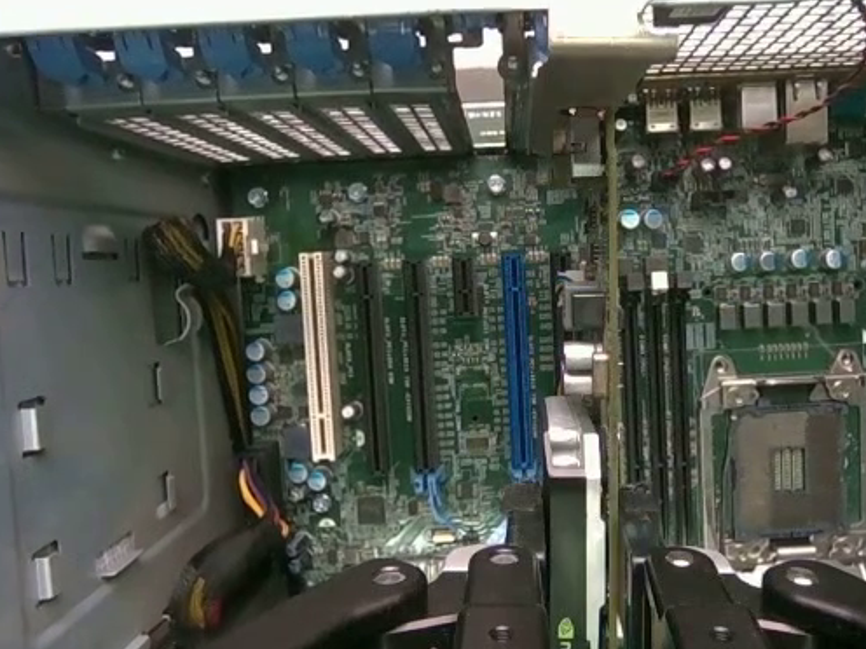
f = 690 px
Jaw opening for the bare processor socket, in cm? 5.2
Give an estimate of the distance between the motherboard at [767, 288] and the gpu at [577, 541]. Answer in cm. 19.4
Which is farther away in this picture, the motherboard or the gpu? motherboard
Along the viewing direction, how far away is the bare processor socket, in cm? 29.8
